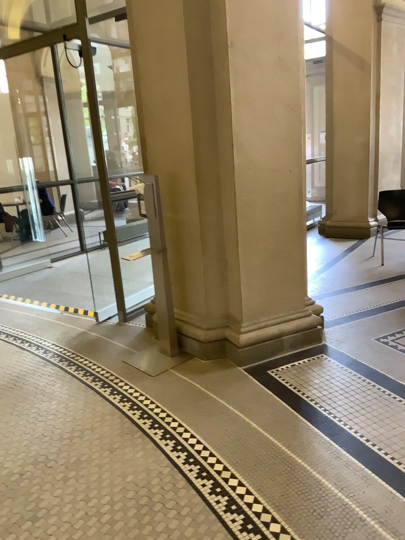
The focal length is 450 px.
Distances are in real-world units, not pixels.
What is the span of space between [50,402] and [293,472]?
1.58 m

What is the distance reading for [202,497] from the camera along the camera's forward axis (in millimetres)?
1984

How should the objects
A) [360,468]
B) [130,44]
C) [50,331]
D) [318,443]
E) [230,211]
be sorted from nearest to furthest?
[360,468] < [318,443] < [230,211] < [130,44] < [50,331]

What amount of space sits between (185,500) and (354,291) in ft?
9.84

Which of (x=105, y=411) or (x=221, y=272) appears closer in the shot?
(x=105, y=411)

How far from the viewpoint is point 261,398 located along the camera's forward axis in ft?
8.93

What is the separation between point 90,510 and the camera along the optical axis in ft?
6.44

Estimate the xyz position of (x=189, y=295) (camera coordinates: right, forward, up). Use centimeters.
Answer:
(-10, 337, -20)

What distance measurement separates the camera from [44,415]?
8.91 ft

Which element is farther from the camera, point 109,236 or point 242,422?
point 109,236

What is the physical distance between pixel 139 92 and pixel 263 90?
95cm

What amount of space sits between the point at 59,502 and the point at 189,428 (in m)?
0.76

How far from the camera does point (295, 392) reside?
276 centimetres

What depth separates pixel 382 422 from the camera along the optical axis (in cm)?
242

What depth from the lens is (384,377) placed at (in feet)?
9.33

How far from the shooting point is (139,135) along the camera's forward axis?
3389 mm

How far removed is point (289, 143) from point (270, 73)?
0.47 meters

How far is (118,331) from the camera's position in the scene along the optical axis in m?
3.97

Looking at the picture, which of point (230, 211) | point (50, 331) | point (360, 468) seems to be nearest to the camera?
point (360, 468)

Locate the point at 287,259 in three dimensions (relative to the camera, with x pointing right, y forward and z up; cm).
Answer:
(61, 331, 7)

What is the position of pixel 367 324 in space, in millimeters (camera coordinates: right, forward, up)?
(1338, 3676, -461)

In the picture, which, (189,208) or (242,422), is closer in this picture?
(242,422)

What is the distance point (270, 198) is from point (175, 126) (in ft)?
2.66
